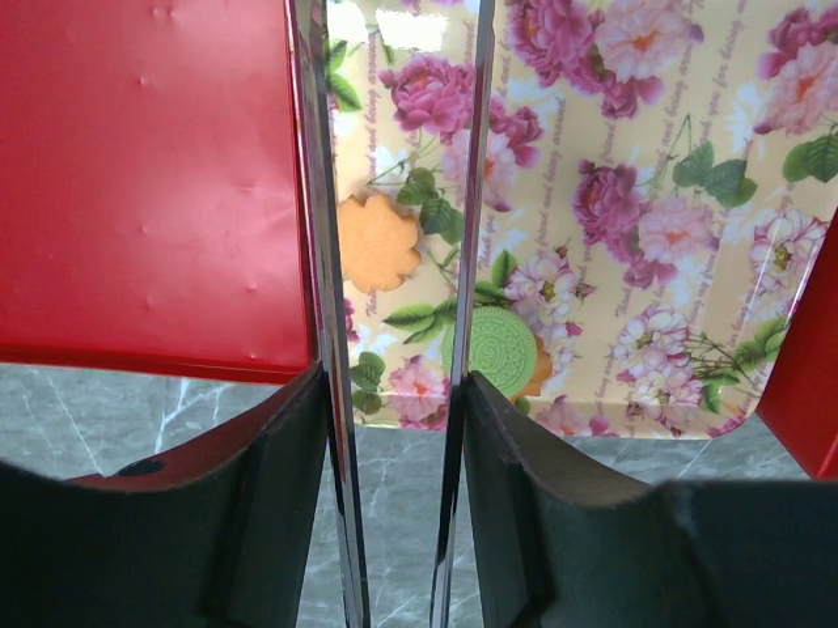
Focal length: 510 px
Along the gripper's pointing direction, the green cookie at [504, 352] lies ahead of the fingertips by 5.6 centimeters.
In the pointing direction, the distance still to close between the jaws and the orange cookie at [380, 238] is 8.2 centimeters.
The lateral offset of the orange cookie at [380, 238] from the gripper fingertips is 1.1 centimeters to the left.
